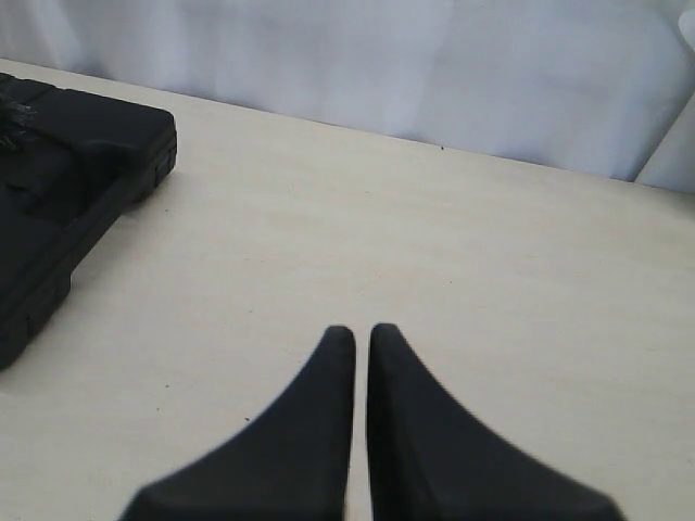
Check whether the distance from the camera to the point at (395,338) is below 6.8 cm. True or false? False
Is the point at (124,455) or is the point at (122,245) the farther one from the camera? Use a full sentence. Of the two, the point at (124,455) and the point at (122,245), the farther is the point at (122,245).
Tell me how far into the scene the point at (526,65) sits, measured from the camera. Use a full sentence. The depth of the point at (526,65) is 65.4 cm.
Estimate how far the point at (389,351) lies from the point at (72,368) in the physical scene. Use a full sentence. The estimated distance from the point at (389,351) to the point at (72,368) is 29.2 cm.
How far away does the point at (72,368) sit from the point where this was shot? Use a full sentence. Seen from the camera, the point at (72,368) lies at a depth of 32.8 cm.
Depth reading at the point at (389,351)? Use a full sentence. The image puts the point at (389,351) at a depth of 10.1 cm.
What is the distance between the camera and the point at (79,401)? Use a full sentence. The camera is separated from the point at (79,401) by 31.1 cm.
